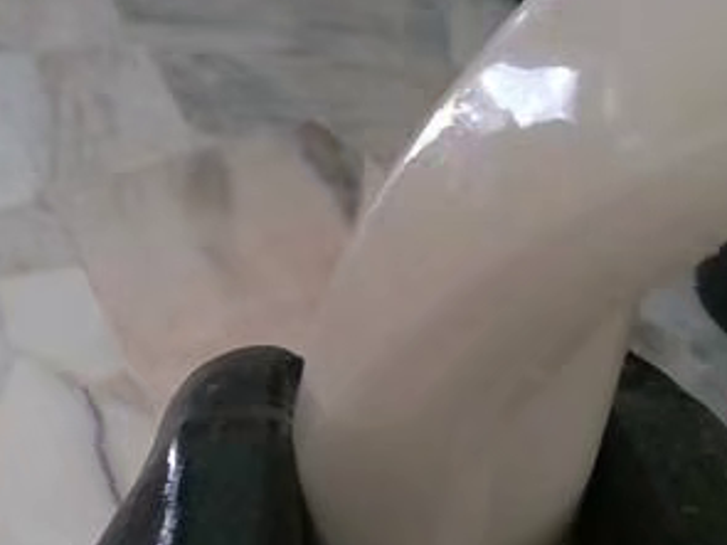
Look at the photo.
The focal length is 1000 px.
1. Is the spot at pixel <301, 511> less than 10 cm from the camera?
yep
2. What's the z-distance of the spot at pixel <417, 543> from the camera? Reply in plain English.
In this image, the depth of the spot at pixel <417, 543> is roughly 6.7 cm.
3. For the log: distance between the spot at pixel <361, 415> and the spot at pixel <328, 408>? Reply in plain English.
Between the spot at pixel <361, 415> and the spot at pixel <328, 408>, the distance is 0.3 cm.
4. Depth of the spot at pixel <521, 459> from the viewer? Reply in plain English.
The spot at pixel <521, 459> is at a depth of 6.3 cm.
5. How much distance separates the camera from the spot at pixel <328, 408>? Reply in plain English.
The spot at pixel <328, 408> appears at a camera distance of 6.4 cm.
